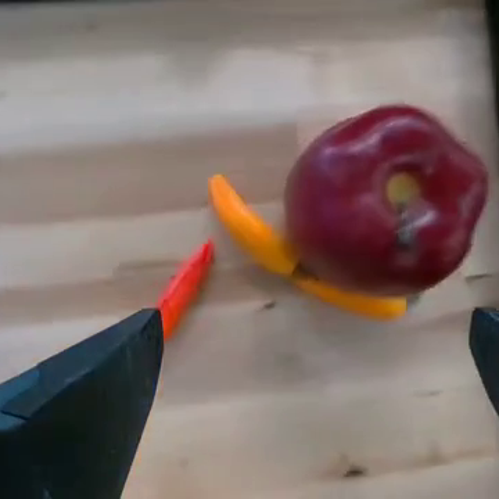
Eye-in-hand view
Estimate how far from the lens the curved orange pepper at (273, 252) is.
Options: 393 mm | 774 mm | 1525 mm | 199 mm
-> 199 mm
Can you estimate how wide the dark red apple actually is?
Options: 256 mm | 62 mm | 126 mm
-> 62 mm
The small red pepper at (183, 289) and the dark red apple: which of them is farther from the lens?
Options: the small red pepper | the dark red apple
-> the small red pepper
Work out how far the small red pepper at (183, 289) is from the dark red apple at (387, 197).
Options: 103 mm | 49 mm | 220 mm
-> 103 mm
